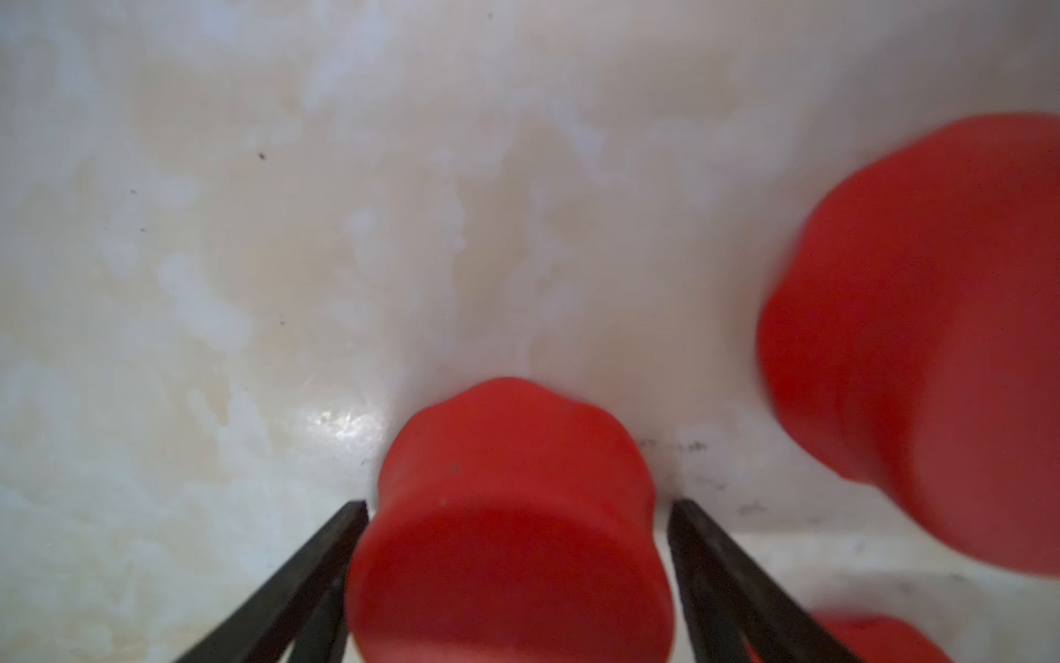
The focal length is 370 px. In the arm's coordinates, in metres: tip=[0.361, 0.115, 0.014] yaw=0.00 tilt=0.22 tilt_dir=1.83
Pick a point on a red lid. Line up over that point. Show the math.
Red lid: at (504, 562)
Where the gripper would land: (520, 529)
Gap right in the picture ~ -0.002 m
Gap up in the picture ~ 0.019 m, ignoring height (the point only appears below the landing spot because of the viewpoint)
Picture right, in the arm's axes = (cos(yaw), sin(yaw)) = (cos(0.00), sin(0.00)) = (1.000, 0.000)
Picture up, in the arm's axes = (-sin(yaw), cos(yaw)) = (0.000, 1.000)
Move = gap right * picture right + gap up * picture up = -0.002 * (1.000, 0.000) + 0.019 * (0.000, 1.000) = (-0.002, 0.019) m
Goal = tip + move = (0.361, 0.115) + (-0.002, 0.019) = (0.359, 0.134) m
Length of the move = sqrt((-0.002)**2 + 0.019**2) = 0.019 m
Already lined up (within 0.02 m)? 0.019 < 0.02, so yes
